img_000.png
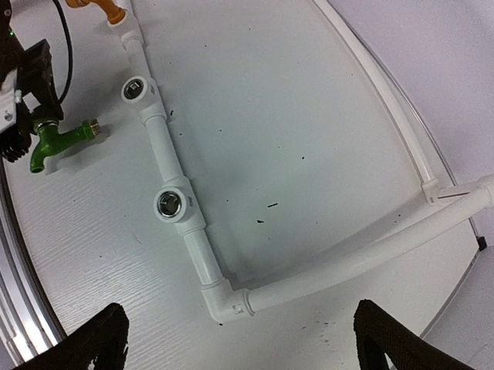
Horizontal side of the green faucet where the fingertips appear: right
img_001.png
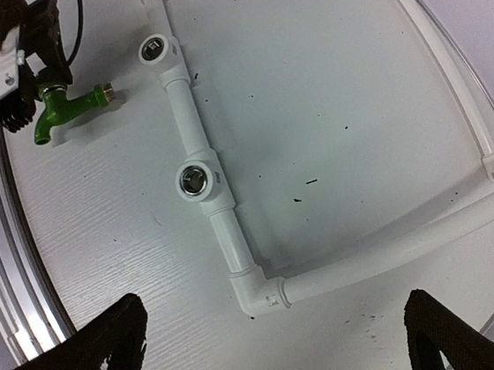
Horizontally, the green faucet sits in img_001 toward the left.
